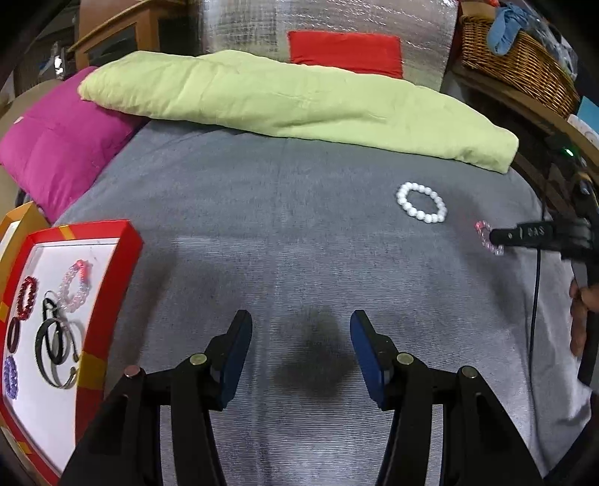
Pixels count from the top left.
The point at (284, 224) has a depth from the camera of 7.9 in.
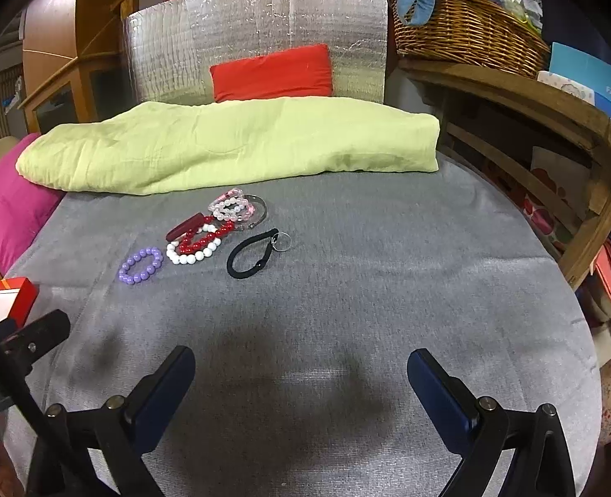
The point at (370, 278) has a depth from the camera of 8.8 in.
